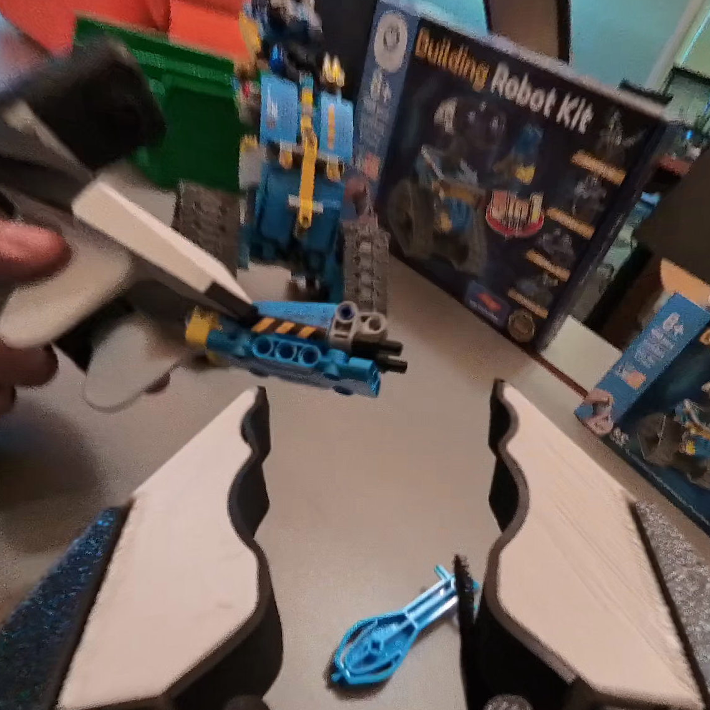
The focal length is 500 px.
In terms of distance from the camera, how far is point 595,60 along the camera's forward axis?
3.870m

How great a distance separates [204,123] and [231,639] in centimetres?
56.9

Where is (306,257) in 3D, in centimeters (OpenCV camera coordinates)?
(-3.4, -6.5, 38.7)

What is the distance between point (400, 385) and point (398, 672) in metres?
0.229

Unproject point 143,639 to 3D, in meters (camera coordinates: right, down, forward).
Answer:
(-0.028, 0.039, 0.064)

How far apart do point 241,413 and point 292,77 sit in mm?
335

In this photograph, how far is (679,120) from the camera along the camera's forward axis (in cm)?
41.8

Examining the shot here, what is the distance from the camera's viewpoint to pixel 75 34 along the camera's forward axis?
63.8 centimetres

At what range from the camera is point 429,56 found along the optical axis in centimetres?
53.8

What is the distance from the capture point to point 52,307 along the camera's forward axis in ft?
0.557

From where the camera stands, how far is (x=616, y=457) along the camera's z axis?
0.404 metres

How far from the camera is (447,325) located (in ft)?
1.706

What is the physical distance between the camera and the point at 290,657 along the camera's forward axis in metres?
0.192

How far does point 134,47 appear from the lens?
26.46 inches

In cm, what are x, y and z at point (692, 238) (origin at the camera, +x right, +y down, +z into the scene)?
(27.7, -9.0, 41.7)
